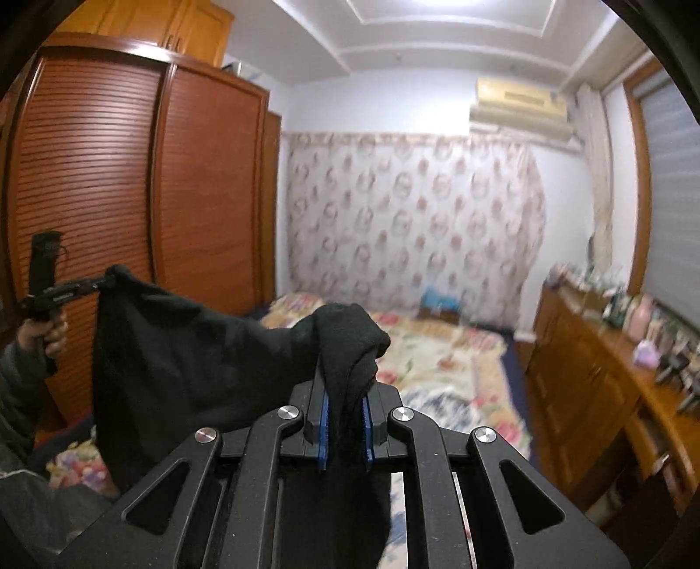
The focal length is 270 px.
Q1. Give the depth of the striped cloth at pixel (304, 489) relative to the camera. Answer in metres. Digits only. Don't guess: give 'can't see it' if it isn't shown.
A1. can't see it

Q2. What depth would a depth sensor at the camera report for pixel (160, 261)? Answer in metres. Digits only.
A2. 0.95

Q3. floral bed visible? Write 1 for yes and 0 for no.
A3. 1

Q4. please estimate depth for pixel (348, 298)
Answer in metres. Digits only.
A4. 2.43

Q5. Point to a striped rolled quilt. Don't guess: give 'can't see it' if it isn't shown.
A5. can't see it

